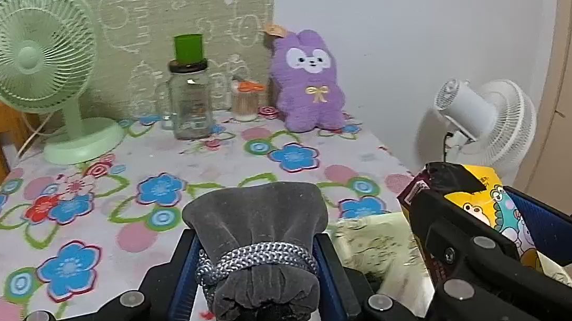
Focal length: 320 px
Someone ordered these by distance from the lens, farthest first: the packet seen at column 486, row 196, then the green desk fan. Is that wrong or correct?

wrong

Suppose you list the objects from nearest to farthest relative to the camera. Is the green desk fan listed later than the purple plush rabbit?

no

If a scanner swept across the photo starting from its right edge, which would it reach first, the grey velvet drawstring pouch or the packet seen at column 486, row 196?

the packet

If this photo were flipped vertically, which side of the packet seen at column 486, row 196 would the grey velvet drawstring pouch appear on, left or right?

left

Could a hand that only just wraps around the grey velvet drawstring pouch manage to wrap around the purple plush rabbit?

no

If the grey velvet drawstring pouch were used as a stand-in for the size of the purple plush rabbit, would that underestimate or overestimate the size of the purple plush rabbit?

underestimate

